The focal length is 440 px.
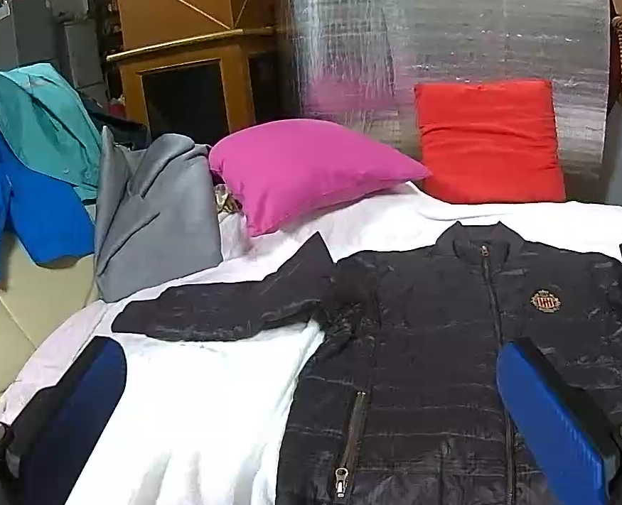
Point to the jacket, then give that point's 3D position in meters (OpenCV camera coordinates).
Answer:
[451, 367], at (0.178, 0.148, 0.522)

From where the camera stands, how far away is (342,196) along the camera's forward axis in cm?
87.8

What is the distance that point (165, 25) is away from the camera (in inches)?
42.67

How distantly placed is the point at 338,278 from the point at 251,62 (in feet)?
2.558

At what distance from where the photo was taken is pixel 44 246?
0.677 meters

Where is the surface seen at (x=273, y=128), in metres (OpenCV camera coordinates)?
(-0.084, -0.275, 0.945)

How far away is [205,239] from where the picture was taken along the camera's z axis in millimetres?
888

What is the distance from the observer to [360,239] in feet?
2.972

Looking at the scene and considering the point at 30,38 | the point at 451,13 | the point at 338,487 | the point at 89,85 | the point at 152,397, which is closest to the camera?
the point at 338,487

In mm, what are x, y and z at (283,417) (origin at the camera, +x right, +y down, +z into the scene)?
(-32, 199, 499)

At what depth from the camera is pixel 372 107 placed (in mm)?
1280

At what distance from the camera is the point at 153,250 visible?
84.1cm

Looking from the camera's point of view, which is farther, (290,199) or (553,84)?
(553,84)

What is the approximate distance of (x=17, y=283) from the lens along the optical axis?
628 millimetres

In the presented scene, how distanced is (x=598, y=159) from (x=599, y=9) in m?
0.470

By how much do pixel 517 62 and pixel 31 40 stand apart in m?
4.381

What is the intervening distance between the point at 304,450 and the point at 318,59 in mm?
1137

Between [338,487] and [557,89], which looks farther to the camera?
[557,89]
